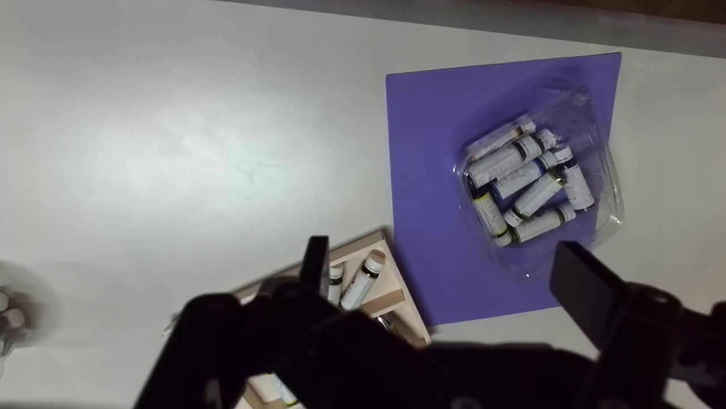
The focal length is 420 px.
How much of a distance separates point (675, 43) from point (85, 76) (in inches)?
24.01

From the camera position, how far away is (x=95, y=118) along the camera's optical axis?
0.410 metres

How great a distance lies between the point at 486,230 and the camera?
1.614 feet

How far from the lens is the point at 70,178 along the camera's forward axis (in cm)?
42.9

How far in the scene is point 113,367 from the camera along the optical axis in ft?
1.725

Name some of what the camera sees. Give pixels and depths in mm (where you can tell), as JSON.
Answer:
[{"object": "pen", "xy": [387, 322]}, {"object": "purple mat", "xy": [420, 187], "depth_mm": 481}, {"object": "board", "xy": [358, 245], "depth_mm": 492}]

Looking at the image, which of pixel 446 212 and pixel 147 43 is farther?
pixel 446 212

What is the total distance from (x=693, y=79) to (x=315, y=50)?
428mm

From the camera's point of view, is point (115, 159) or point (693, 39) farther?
point (693, 39)

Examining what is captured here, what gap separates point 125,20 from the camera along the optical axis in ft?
1.254

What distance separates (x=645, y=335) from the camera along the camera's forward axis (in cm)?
9.2

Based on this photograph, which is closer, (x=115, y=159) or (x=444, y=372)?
(x=444, y=372)

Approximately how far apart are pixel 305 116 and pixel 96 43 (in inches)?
7.90

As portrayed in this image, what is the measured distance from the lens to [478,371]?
88 mm

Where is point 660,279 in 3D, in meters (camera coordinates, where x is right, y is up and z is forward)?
(0.411, -0.101, 0.580)

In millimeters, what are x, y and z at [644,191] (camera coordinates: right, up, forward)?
(350, 19, 522)

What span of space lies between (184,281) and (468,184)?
348 mm

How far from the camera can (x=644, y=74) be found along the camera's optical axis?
46.4 centimetres
